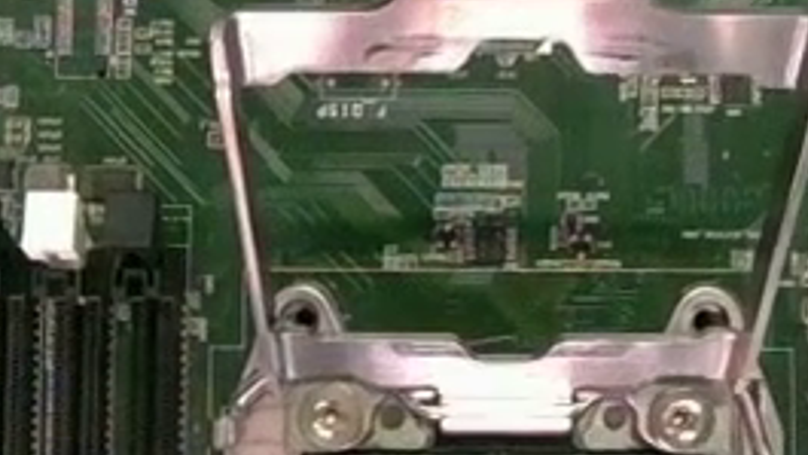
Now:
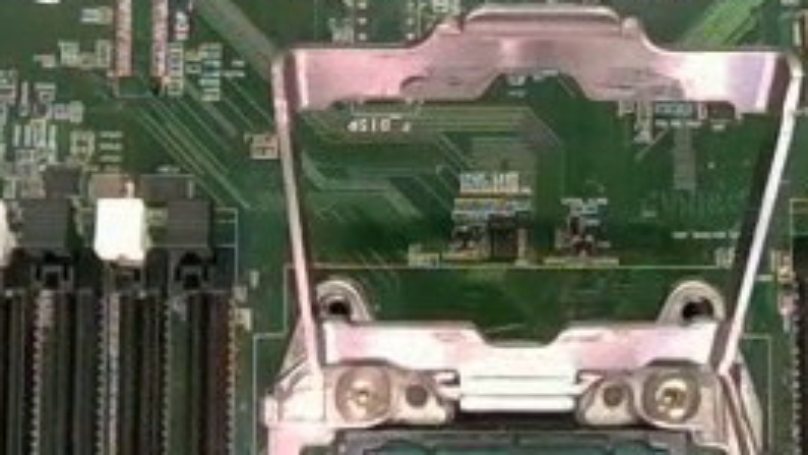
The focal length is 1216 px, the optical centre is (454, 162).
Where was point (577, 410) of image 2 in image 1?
[574, 433]
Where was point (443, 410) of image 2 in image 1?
[422, 433]
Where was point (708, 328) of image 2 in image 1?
[724, 339]
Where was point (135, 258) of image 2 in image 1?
[69, 258]
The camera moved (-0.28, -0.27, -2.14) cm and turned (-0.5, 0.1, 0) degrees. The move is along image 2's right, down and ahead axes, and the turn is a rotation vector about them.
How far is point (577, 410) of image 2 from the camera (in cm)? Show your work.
In image 1: (574, 433)
Lens distortion: small
Corrected for the turn = (574, 433) rotated by (0.5, -0.1, 0) degrees = (572, 422)
Disparity in y = 422 - 410 = 12 px
Pixels from centre = 422 - 162 = 260 px
Depth = (focal length × move down - pixels from centre × move ahead) / disparity = (1216 × (-0.27) - 260 × (-2.14)) / 12 = (-328.32 - (-556.4)) / 12 = 228.08 / 12 = 19.0 cm
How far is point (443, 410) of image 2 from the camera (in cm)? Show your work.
In image 1: (422, 433)
Lens distortion: small
Corrected for the turn = (422, 433) rotated by (0.5, -0.1, 0) degrees = (420, 422)
Disparity in x = 420 - 443 = -23 px
Pixels from centre = 420 - 454 = -34 px
Depth = (focal length × move right - pixels from centre × move ahead) / disparity = (1216 × (-0.28) - (-34) × (-2.14)) / (-23) = (-340.48 - 72.76) / (-23) = -413.24 / (-23) = 18.0 cm
